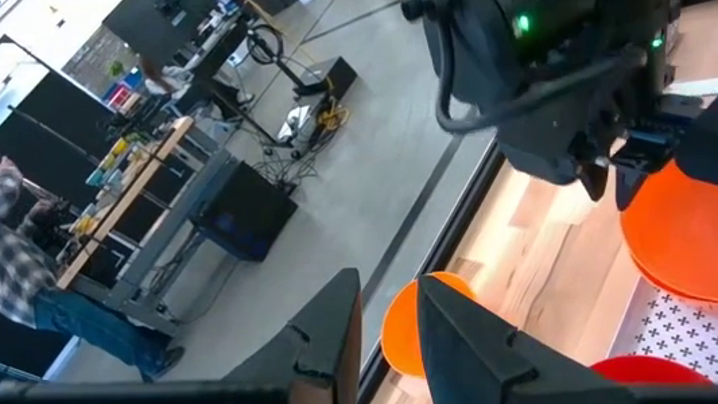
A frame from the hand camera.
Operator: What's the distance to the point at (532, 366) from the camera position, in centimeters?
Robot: Approx. 6.2 cm
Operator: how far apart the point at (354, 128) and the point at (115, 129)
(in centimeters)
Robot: Approx. 194.7 cm
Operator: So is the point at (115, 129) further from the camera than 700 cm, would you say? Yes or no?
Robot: No
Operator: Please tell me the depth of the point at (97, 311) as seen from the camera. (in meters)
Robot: Approx. 2.413 m
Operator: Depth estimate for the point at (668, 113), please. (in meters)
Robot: Approx. 0.258 m
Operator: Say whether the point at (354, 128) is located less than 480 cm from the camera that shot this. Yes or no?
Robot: Yes
